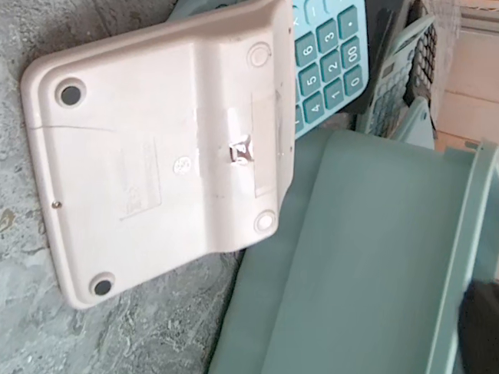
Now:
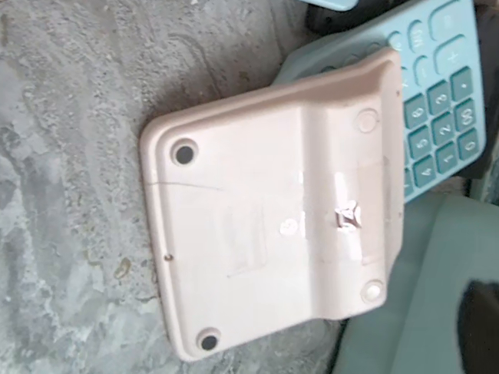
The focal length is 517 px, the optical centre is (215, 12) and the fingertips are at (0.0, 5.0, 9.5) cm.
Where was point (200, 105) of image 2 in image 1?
[88, 44]
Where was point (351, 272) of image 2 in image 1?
[245, 205]
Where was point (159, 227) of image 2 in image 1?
[45, 174]
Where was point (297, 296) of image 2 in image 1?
[192, 233]
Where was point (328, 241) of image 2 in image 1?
[222, 176]
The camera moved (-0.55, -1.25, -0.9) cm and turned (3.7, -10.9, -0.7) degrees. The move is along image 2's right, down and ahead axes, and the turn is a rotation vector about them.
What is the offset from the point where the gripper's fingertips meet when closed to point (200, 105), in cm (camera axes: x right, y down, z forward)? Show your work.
Same point in image 1: (88, 44)
Lens distortion: small, but non-square pixels can throw off triangulation
Estimated depth ≈ 22.5 cm
Right of the camera ≈ -0.6 cm
Down from the camera ≈ 3.8 cm
Offset = (right, down, depth) − fingertips = (-0.6, 3.8, 22.5) − (0.0, 5.0, 9.5) = (-0.6, -1.2, 13.0) cm
If I closed now, would that point be between the fingertips? no
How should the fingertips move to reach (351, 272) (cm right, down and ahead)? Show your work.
Same point in image 1: (245, 205)
Lens distortion: small, but non-square pixels can throw off triangulation
Estimated depth ≈ 24.6 cm
Right of the camera ≈ 6.5 cm
Down from the camera ≈ 11.6 cm
Offset = (right, down, depth) − fingertips = (6.5, 11.6, 24.6) − (0.0, 5.0, 9.5) = (6.5, 6.6, 15.1) cm
If I closed now, would that point be between the fingertips? no
